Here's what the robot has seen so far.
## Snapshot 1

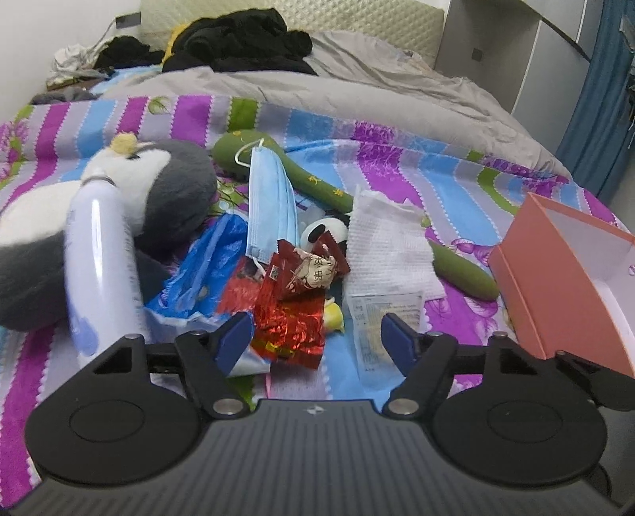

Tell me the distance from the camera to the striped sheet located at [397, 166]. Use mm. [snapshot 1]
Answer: 481 mm
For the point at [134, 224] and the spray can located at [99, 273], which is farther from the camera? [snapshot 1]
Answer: the point at [134, 224]
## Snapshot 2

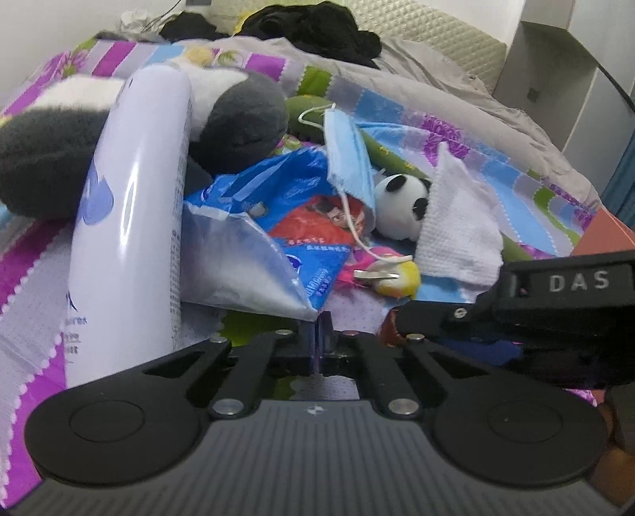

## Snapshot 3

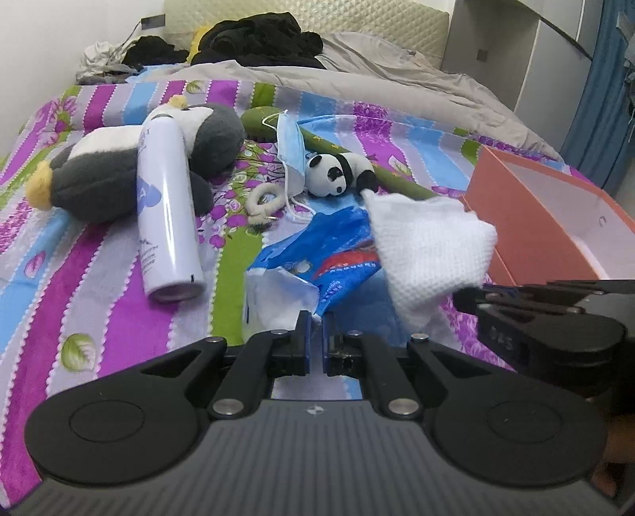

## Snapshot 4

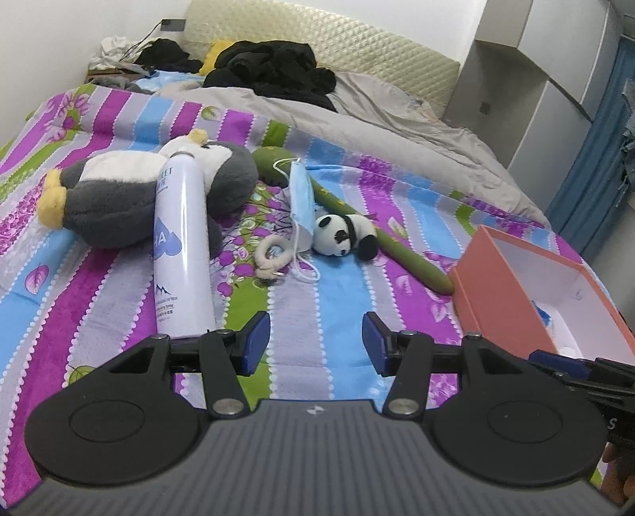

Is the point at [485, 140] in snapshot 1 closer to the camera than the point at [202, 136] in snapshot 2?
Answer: no
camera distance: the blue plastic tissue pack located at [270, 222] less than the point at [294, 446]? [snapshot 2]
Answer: no
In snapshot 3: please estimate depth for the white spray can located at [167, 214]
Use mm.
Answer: 240 mm
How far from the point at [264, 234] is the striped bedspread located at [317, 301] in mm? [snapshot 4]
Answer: 132 mm
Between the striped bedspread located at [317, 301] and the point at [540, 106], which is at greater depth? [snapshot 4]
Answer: the point at [540, 106]
